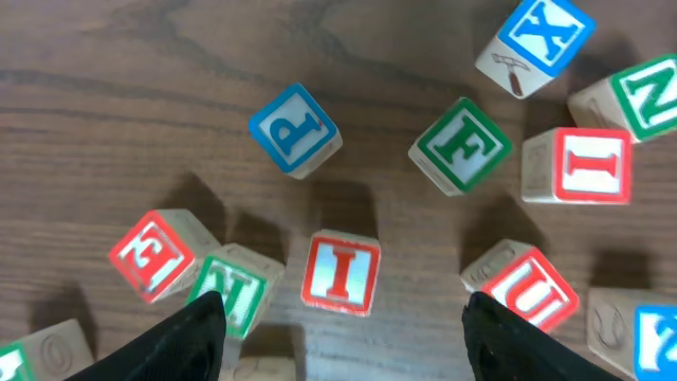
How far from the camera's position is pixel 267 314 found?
0.573ft

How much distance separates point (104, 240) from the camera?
0.600ft

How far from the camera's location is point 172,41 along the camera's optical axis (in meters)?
0.186

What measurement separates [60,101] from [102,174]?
4.8 cm

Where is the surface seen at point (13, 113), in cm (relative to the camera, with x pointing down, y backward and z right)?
(-4.3, -19.0, -18.3)

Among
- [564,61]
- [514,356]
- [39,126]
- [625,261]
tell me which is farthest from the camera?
[39,126]

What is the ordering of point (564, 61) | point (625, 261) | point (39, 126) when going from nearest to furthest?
point (564, 61) < point (625, 261) < point (39, 126)

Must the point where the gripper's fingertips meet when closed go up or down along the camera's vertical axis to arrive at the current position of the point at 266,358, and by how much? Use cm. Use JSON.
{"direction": "down", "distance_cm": 5.0}

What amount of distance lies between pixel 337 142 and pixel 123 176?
0.119 m

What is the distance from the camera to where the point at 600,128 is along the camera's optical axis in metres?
0.153

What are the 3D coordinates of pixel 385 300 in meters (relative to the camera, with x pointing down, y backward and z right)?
(0.054, -0.171, 0.022)

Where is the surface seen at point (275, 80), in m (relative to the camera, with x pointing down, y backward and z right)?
(-0.058, -0.180, -0.034)

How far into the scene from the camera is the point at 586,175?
13.8 centimetres

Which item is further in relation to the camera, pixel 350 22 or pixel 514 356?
pixel 350 22

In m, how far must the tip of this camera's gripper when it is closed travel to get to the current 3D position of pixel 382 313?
0.083

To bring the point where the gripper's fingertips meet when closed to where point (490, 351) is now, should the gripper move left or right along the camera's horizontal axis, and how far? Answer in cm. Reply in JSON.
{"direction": "right", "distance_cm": 3.4}

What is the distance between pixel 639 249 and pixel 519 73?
104 mm

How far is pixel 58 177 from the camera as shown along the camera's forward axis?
0.187m

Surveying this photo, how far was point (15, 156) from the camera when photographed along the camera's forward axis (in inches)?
7.45

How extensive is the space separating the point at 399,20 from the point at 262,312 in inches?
6.36

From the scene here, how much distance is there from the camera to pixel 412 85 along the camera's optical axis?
0.175 meters

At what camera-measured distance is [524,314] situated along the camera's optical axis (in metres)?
0.138

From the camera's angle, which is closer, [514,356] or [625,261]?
[514,356]

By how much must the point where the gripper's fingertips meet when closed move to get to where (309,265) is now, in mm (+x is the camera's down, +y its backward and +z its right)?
(-3, -49, -12)

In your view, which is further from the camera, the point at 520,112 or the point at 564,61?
the point at 520,112

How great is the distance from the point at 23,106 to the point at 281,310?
183 mm

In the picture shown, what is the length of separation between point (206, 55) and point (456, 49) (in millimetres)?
131
